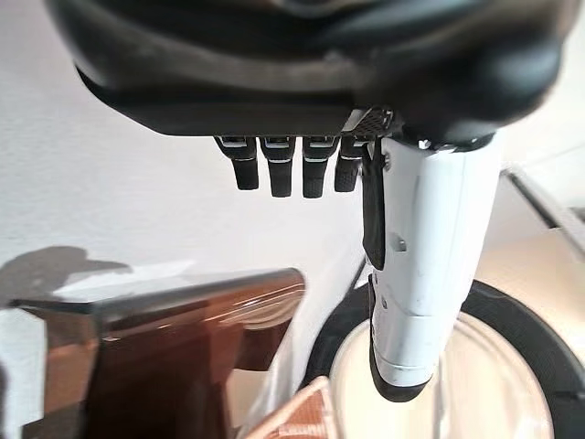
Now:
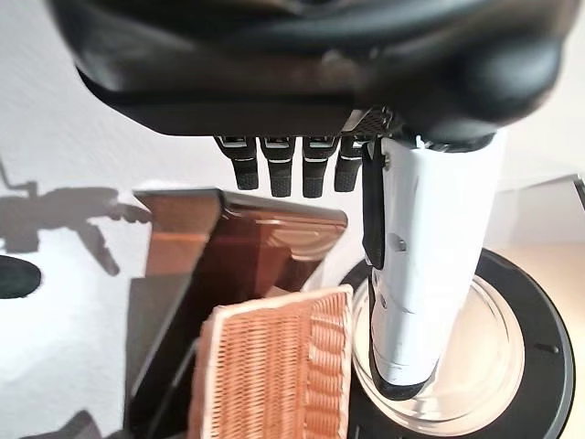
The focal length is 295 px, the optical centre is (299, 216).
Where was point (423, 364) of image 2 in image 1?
on the gripper
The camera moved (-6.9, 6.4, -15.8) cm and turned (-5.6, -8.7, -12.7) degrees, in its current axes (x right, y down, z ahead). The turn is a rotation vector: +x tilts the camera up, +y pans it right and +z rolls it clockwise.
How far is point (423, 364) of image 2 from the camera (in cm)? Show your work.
In image 1: it moves with the camera, so can't triangulate
Estimated depth: about 10.5 cm
